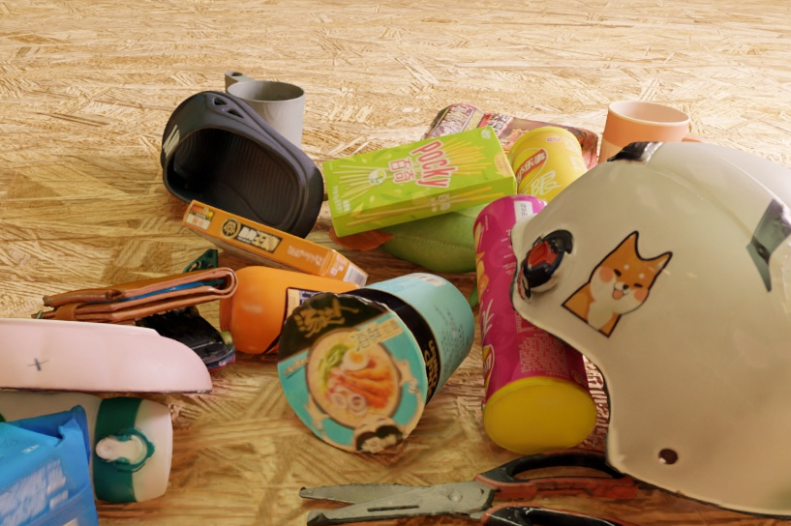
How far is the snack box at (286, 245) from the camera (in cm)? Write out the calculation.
Edge pixels: (183, 216), (366, 282)
Real size across the line of sight ≈ 16.7 cm
Size in pixels = √((366 − 183)² + (282 − 216)²) = 195 px
Focal length ≈ 890 px
Distance = focal length × real size / size in pixels = 890 × 16.7 / 195 = 76.2 cm
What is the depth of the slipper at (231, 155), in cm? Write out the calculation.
Edge pixels: (161, 139), (324, 189)
Real size across the line of sight ≈ 16.6 cm
Size in pixels = √((324 − 161)² + (189 − 139)²) = 170 px
Distance = focal length × real size / size in pixels = 890 × 16.6 / 170 = 86.9 cm
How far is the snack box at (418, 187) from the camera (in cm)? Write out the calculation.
Edge pixels: (328, 201), (508, 160)
Real size across the line of sight ≈ 16.1 cm
Size in pixels = √((508 − 328)² + (201 − 160)²) = 185 px
Distance = focal length × real size / size in pixels = 890 × 16.1 / 185 = 77.5 cm
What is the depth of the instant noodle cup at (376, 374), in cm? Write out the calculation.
Edge pixels: (277, 345), (472, 345)
Real size across the line of sight ≈ 13.5 cm
Size in pixels = 472 − 277 = 195 px
Distance = focal length × real size / size in pixels = 890 × 13.5 / 195 = 61.6 cm
